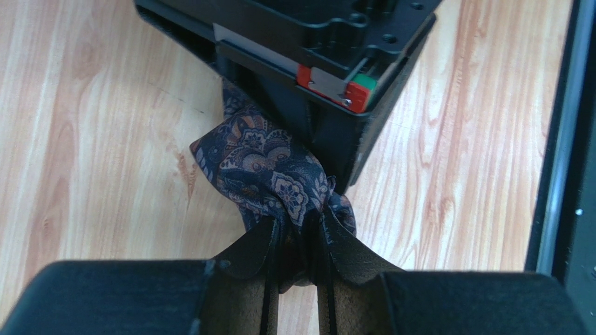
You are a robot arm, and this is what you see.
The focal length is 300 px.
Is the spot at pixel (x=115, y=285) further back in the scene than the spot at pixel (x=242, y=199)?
No
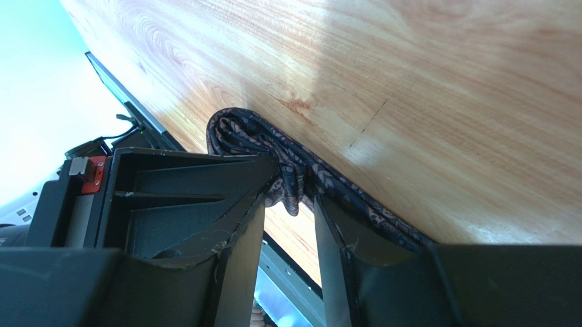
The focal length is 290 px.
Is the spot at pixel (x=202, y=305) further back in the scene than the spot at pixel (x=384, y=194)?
No
